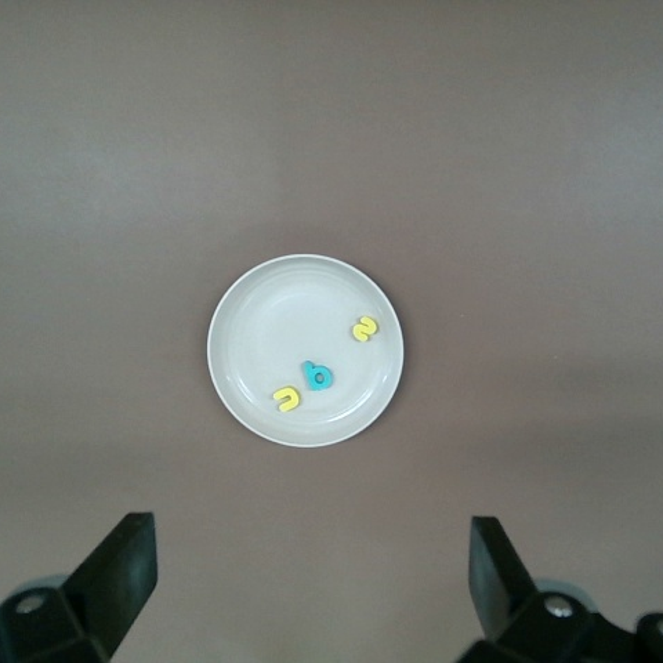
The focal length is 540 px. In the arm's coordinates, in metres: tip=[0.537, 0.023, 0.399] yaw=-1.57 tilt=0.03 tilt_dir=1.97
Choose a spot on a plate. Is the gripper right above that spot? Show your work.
Plate: pixel (304, 332)
Spot straight below the gripper: (350, 342)
Error right in the image ≈ -0.047 m
Error up in the image ≈ 0.011 m
Image right, in the arm's axes = (cos(yaw), sin(yaw)) = (cos(-1.57), sin(-1.57)) = (0.001, -1.000)
Image up, in the arm's axes = (-sin(yaw), cos(yaw)) = (1.000, 0.001)
Move = error right × image right + error up × image up = -0.047 × (0.001, -1.000) + 0.011 × (1.000, 0.001) = (0.011, 0.047) m
Goal = tip + move = (0.537, 0.023) + (0.011, 0.047) = (0.548, 0.070) m
Length of the move = √(0.011² + 0.047²) = 0.048 m
Lined up (within 0.02 m)? 0.048 ≥ 0.02, so no
